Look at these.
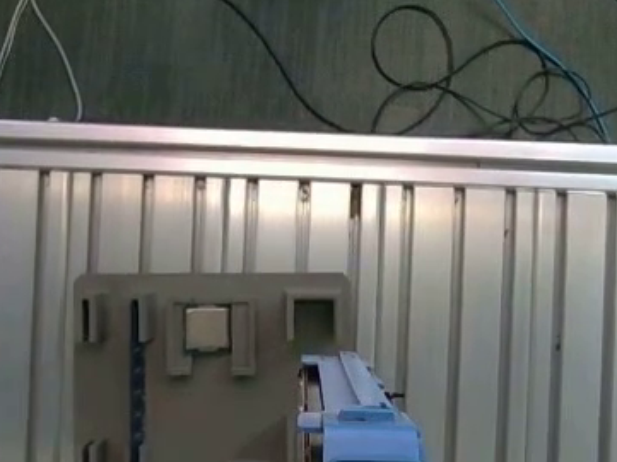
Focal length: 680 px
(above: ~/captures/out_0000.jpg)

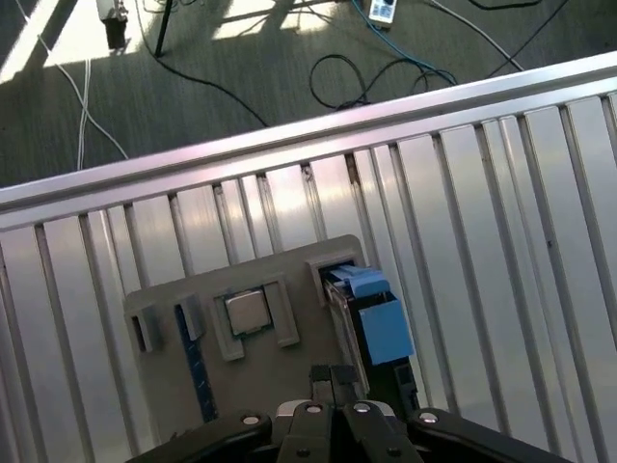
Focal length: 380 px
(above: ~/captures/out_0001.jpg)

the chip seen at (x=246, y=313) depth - 31.5 cm.
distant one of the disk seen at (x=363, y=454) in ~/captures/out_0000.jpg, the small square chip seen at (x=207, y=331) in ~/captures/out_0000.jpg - The small square chip.
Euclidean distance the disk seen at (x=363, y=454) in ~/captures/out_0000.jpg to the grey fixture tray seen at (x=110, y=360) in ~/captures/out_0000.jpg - 41.7 cm.
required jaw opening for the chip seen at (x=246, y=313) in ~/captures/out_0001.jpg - 3.2 cm.
